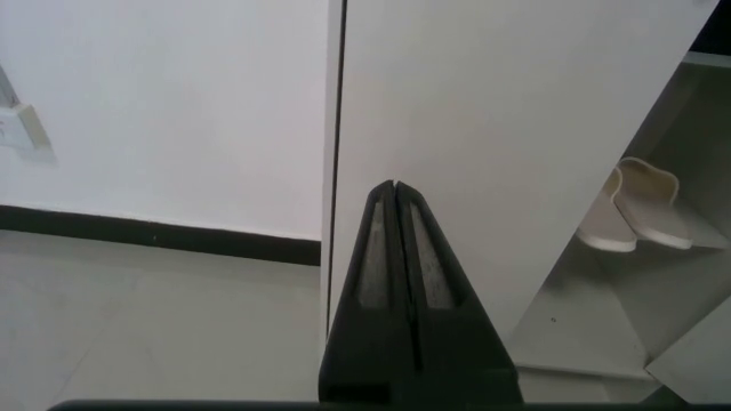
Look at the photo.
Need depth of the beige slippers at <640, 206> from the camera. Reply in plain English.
Estimated at 52 centimeters.
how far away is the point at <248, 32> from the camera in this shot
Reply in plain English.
Depth: 59 centimeters.
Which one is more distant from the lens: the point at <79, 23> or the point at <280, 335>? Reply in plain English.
I'd go with the point at <280, 335>.
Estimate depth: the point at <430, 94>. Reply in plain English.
32 centimeters or so.
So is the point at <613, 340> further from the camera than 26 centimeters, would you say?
yes
